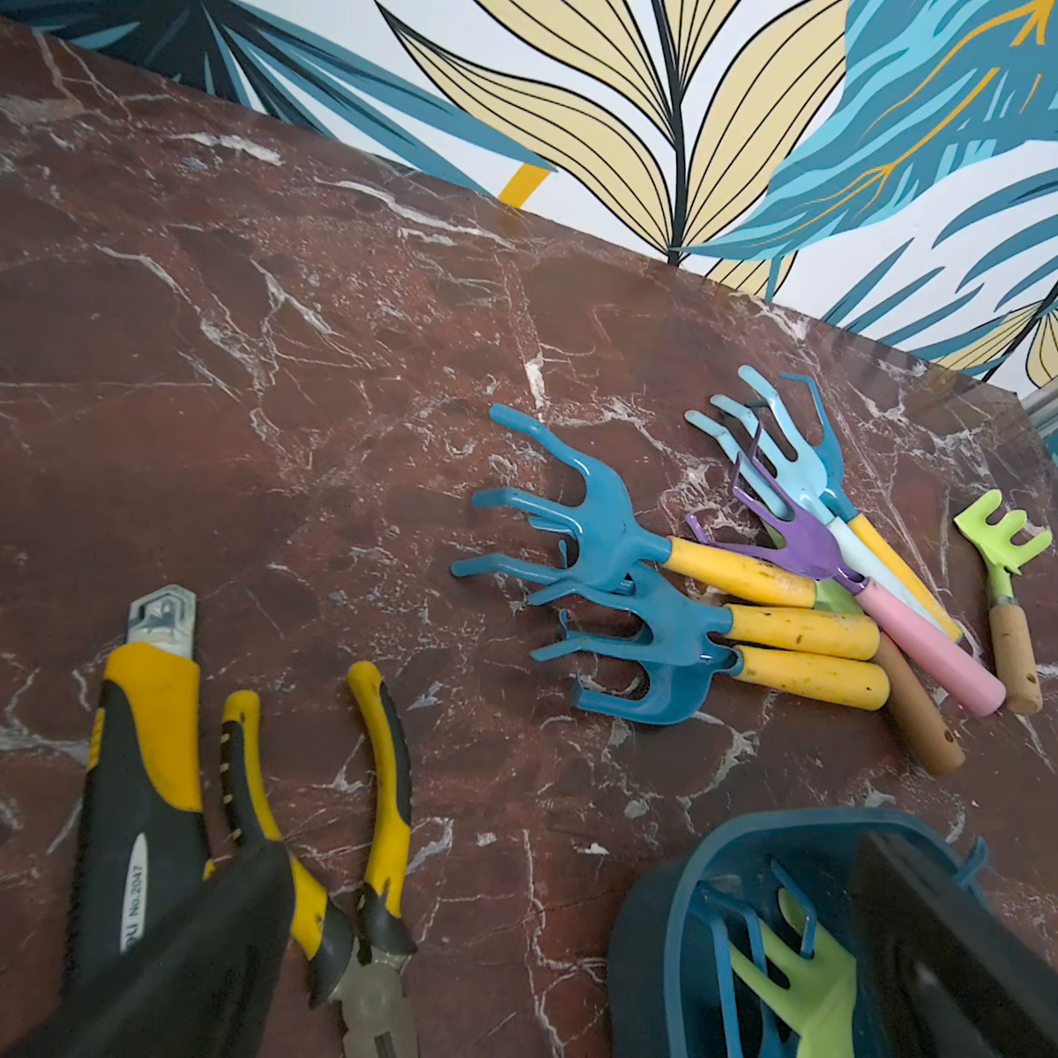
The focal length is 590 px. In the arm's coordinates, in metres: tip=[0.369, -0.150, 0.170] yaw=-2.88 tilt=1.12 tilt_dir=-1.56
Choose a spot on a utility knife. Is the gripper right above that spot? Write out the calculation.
Utility knife: pixel (144, 778)
Going straight down, the gripper lands at: (382, 912)
Gap right in the picture: about -0.080 m
Gap up in the picture: about 0.032 m
Picture right, in the arm's axes = (cos(yaw), sin(yaw)) = (cos(-2.88), sin(-2.88)) = (-0.966, -0.259)
Picture up, in the arm's axes = (-sin(yaw), cos(yaw)) = (0.259, -0.966)
Move = gap right * picture right + gap up * picture up = -0.080 * (-0.966, -0.259) + 0.032 * (0.259, -0.966) = (0.086, -0.010) m
Target = tip + move = (0.369, -0.150) + (0.086, -0.010) = (0.455, -0.160) m
Distance to move = sqrt(0.086^2 + (-0.010)^2) = 0.087 m
Lined up (within 0.02 m)? 0.087 >= 0.02, so no
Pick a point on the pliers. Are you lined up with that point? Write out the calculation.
Pliers: pixel (386, 778)
Going straight down, the gripper lands at: (382, 912)
Gap right in the picture: about -0.005 m
Gap up in the picture: about 0.039 m
Picture right, in the arm's axes = (cos(yaw), sin(yaw)) = (cos(-2.88), sin(-2.88)) = (-0.966, -0.259)
Picture up, in the arm's axes = (-sin(yaw), cos(yaw)) = (0.259, -0.966)
Move = gap right * picture right + gap up * picture up = -0.005 * (-0.966, -0.259) + 0.039 * (0.259, -0.966) = (0.015, -0.036) m
Target = tip + move = (0.369, -0.150) + (0.015, -0.036) = (0.384, -0.186) m
Distance to move = sqrt(0.015^2 + (-0.036)^2) = 0.039 m
Lined up (within 0.02 m)? 0.039 >= 0.02, so no
